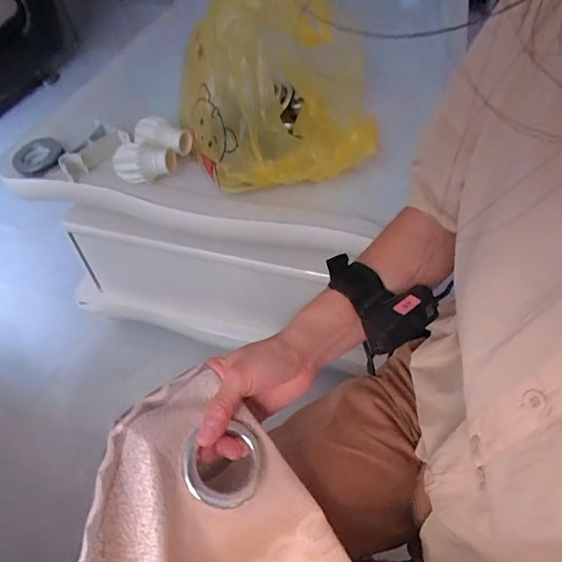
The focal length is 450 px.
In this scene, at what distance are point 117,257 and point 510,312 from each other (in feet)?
2.46

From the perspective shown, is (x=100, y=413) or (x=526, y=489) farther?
(x=100, y=413)

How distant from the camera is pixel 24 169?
2.215ft

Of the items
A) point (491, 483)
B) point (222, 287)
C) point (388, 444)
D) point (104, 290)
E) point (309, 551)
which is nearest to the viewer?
point (491, 483)

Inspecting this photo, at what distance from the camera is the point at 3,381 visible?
101.7cm

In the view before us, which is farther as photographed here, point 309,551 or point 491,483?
point 309,551

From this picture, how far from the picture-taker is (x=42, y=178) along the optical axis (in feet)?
2.22

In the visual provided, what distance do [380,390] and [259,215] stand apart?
0.971ft

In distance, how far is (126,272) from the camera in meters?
0.88

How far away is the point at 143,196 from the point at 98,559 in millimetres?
477

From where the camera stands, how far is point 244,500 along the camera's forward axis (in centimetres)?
33.0

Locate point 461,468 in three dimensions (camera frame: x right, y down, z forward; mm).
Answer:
(131, 136, 327)

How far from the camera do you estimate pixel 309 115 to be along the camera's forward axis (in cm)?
67.0

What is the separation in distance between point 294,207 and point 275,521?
1.311 ft

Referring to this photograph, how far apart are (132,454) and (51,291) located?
909 millimetres

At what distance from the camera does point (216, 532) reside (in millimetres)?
316

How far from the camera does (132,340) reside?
3.218 ft

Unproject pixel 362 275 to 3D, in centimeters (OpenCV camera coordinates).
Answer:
(7.4, -0.5, 40.6)

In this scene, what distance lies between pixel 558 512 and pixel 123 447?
0.27 meters

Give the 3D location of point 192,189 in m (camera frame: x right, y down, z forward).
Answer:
(-0.127, -0.131, 0.642)

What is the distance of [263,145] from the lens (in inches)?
22.03

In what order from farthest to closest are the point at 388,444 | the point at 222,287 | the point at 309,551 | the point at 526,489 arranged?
the point at 222,287 > the point at 388,444 > the point at 309,551 > the point at 526,489

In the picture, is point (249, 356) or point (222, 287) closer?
point (249, 356)
